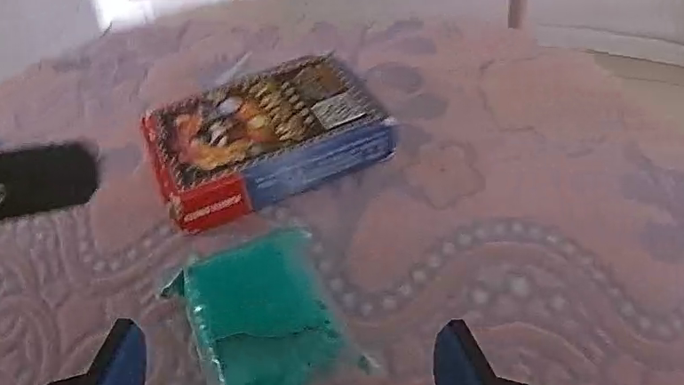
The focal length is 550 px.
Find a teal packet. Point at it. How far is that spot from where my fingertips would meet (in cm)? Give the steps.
Where the fingertips would meet: pixel (298, 350), depth ≈ 12.9 cm
Teal packet: pixel (266, 338), depth ≈ 14.4 cm
Ahead = object depth - fingertip depth = 14.4 - 12.9 = 1.5 cm
Right of the fingertips ≈ -0.9 cm
Down from the fingertips ≈ 0.1 cm
Distance = √(ahead² + right² + down²) = √(1.5² + (-0.9)² + 0.1²) = 1.8 cm
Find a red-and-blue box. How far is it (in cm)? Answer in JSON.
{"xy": [266, 142], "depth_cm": 20.1}
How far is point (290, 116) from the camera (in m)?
0.209
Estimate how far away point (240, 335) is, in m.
0.145
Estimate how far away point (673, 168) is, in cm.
18.5
